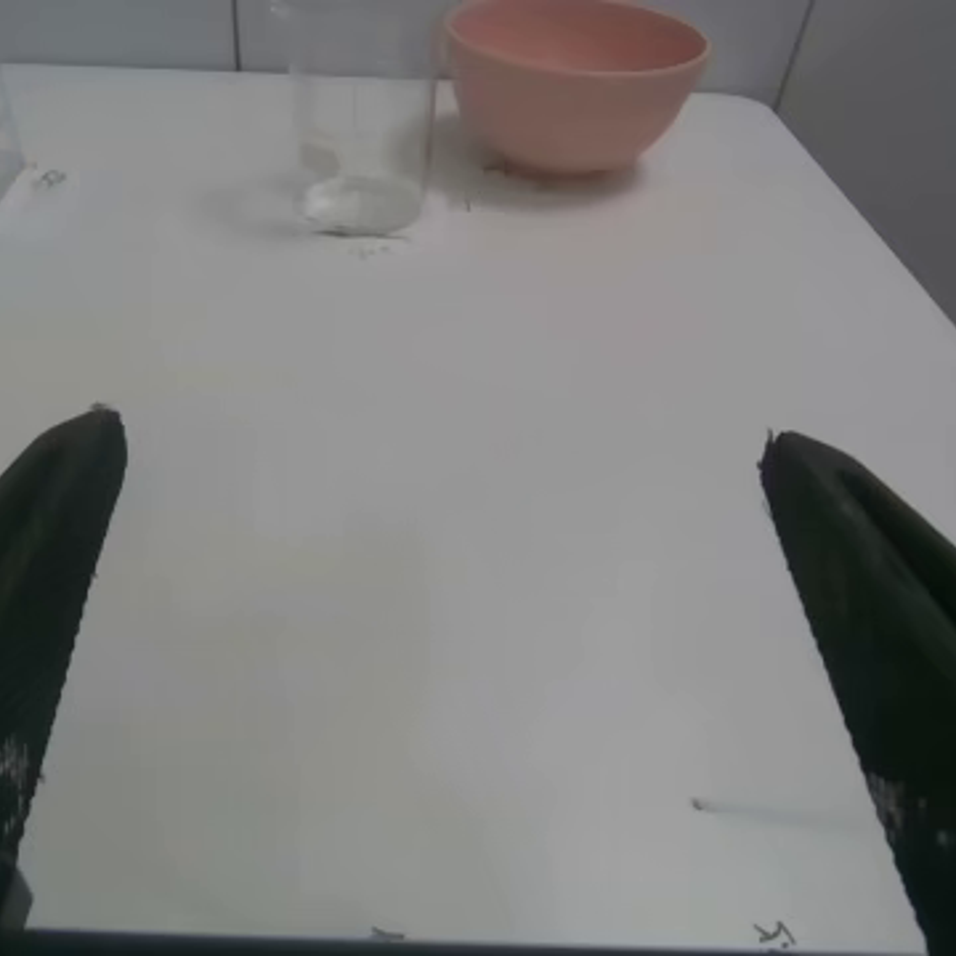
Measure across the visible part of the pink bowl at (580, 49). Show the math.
Actual size ≈ 12.7 cm
Opposite edges: (455, 87), (694, 87)
Apparent size = 694 - 455 = 239 px
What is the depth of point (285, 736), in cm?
24.2
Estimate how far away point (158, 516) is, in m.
0.302
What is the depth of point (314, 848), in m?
0.219
